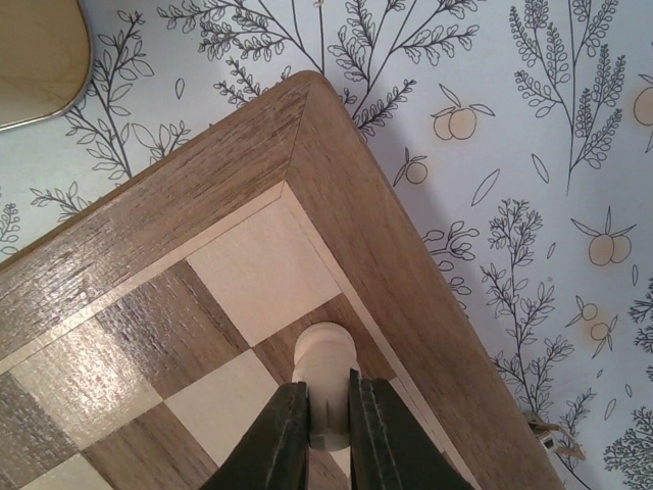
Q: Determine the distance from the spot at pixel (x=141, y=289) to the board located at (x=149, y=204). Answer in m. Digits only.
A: 0.023
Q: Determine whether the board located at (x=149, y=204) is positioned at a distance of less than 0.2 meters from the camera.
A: Yes
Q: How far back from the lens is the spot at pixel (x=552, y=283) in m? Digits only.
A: 0.148
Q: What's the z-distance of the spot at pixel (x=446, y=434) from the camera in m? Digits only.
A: 0.131
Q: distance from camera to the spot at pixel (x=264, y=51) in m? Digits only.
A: 0.127
